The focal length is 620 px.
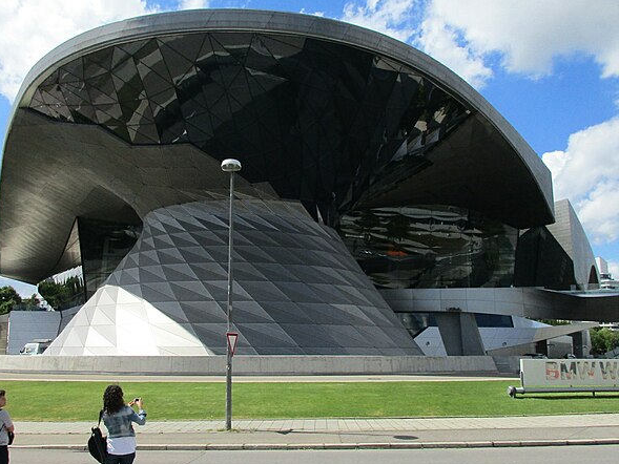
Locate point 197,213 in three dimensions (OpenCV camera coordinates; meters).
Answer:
(-6.58, -1.08, 35.74)

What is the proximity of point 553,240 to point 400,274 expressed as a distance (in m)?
19.9

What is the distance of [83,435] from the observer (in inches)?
523

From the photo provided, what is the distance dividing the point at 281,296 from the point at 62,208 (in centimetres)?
2880

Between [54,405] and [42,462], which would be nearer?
[42,462]

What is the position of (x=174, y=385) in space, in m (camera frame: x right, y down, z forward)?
(-4.46, 5.10, 20.28)

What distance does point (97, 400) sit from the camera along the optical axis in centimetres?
1752

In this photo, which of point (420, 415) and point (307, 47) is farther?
point (307, 47)

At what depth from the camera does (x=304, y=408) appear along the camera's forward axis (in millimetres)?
16151

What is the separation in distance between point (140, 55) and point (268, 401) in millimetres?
18678

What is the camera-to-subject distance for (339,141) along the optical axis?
34.6 meters

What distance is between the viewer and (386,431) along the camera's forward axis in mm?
12925

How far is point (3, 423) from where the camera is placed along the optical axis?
22.2ft

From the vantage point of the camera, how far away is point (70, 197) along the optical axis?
47.8 m

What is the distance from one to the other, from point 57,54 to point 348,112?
48.9ft

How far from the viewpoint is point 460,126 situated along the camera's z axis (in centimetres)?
3618

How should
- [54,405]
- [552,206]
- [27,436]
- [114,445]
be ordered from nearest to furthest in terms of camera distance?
[114,445] < [27,436] < [54,405] < [552,206]

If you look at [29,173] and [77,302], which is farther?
[77,302]

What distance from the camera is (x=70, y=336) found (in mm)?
30984

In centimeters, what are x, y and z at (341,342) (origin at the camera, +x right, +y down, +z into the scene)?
(151, 537, 2999)

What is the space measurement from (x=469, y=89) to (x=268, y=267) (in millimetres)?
14517

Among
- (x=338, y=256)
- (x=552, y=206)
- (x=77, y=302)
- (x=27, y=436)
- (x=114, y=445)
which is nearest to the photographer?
(x=114, y=445)

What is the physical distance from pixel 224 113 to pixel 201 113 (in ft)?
3.87
